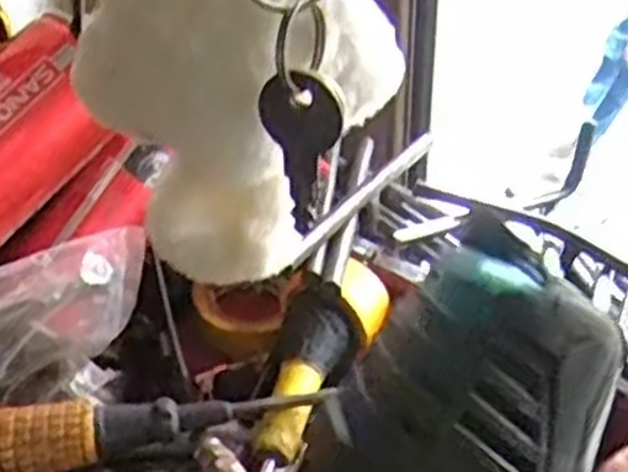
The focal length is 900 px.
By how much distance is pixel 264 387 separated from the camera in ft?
1.443

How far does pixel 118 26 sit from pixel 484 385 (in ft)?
0.370

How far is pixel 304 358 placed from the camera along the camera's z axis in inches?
16.34

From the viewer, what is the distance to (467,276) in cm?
18.0

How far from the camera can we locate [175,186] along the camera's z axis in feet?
0.753

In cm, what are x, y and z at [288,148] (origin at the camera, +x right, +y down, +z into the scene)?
(-0.6, -2.0, 20.8)

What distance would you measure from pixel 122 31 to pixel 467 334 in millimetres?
103

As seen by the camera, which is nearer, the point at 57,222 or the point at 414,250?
the point at 57,222

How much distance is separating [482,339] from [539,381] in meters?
0.014

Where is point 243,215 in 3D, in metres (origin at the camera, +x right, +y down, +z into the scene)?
(-0.018, -0.005, 0.232)

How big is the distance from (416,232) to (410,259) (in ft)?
0.100

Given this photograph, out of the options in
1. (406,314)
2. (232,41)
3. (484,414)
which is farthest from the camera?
(406,314)

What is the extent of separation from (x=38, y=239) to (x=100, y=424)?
92 millimetres

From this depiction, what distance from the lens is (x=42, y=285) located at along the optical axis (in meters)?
0.406

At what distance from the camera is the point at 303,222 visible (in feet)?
0.717

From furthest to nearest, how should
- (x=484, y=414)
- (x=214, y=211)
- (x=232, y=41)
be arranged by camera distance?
(x=214, y=211), (x=232, y=41), (x=484, y=414)

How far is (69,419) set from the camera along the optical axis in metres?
0.371

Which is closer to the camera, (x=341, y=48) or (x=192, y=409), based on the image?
(x=341, y=48)

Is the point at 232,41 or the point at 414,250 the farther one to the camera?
the point at 414,250

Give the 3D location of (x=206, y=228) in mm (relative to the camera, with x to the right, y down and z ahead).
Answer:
(-27, -2, 232)

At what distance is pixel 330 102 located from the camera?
0.198m

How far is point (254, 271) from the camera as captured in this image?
0.232 metres

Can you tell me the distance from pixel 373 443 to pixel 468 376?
2.3 centimetres
